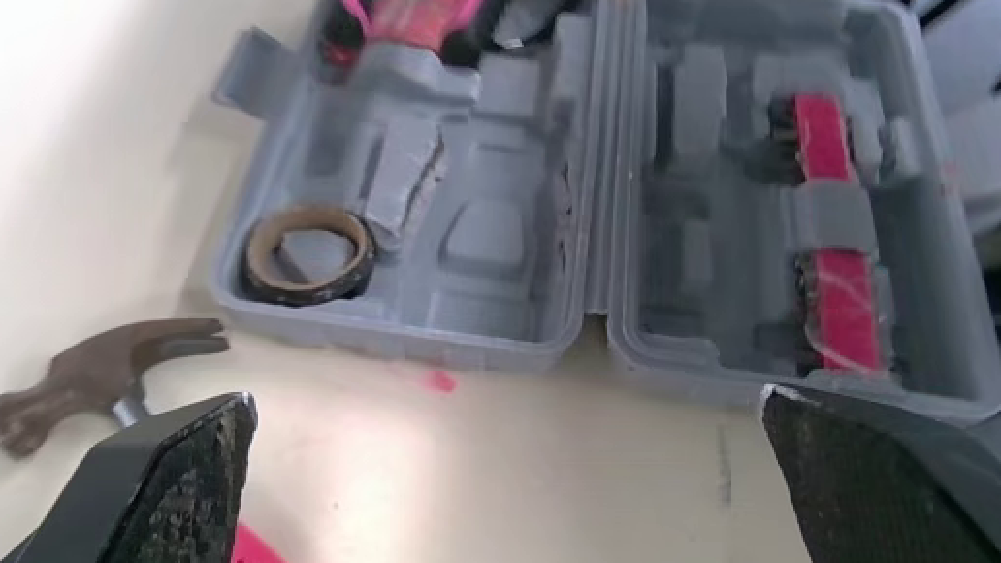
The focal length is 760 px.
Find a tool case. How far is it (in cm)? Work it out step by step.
Position in the image: (598, 173)
Edges: (254, 154), (962, 210)
Size in pixels = √((962 - 254)² + (210 - 154)²) = 710 px
Actual size ≈ 24.1 cm
Distance = focal length × actual size / size in pixels = 760 × 24.1 / 710 = 25.8 cm
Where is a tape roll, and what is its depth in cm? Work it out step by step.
Position in the image: (266, 286)
Edges: (245, 256), (375, 256)
Size in pixels = 375 - 245 = 130 px
Actual size ≈ 4.1 cm
Distance = focal length × actual size / size in pixels = 760 × 4.1 / 130 = 24.0 cm
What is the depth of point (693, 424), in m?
0.234
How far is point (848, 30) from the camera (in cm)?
31.6
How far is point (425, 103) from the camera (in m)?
0.294
